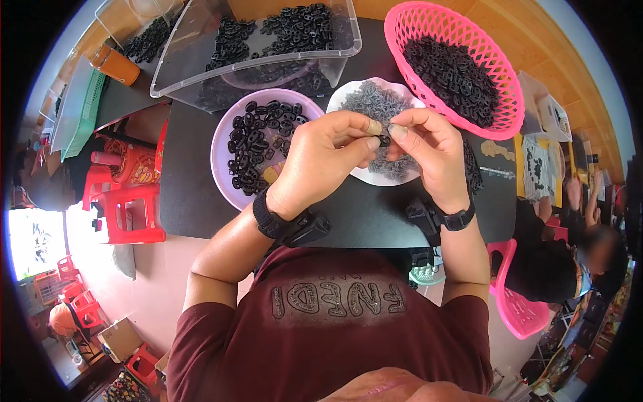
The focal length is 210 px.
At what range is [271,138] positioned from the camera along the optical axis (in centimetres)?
29.9

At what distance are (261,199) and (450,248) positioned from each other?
0.925ft

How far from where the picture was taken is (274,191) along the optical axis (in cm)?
21.6

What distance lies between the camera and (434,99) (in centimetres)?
21.6

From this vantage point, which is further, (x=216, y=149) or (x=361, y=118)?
(x=216, y=149)

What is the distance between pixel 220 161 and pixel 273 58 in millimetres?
178

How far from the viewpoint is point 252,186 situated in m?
0.306

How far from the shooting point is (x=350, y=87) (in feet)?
0.956

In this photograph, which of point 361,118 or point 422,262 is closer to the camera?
point 361,118

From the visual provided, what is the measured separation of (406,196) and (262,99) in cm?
26.8

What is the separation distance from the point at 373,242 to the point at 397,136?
0.653 feet

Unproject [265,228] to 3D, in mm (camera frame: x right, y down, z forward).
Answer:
(-68, 25, 223)

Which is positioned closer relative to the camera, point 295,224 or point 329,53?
point 329,53

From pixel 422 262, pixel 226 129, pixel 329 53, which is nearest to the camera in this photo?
pixel 329 53

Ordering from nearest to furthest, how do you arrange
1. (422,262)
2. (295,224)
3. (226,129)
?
(295,224) → (226,129) → (422,262)

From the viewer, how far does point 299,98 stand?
0.846ft

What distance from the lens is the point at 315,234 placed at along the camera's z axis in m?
0.255

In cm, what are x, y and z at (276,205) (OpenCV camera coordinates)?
(-5.2, -0.1, 21.4)

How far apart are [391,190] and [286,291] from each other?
0.212 metres

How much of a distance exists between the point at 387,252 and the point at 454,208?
23.0 centimetres

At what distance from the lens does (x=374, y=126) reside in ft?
0.665

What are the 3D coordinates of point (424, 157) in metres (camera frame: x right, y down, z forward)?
(0.101, -0.050, 0.189)

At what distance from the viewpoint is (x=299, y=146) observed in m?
0.196
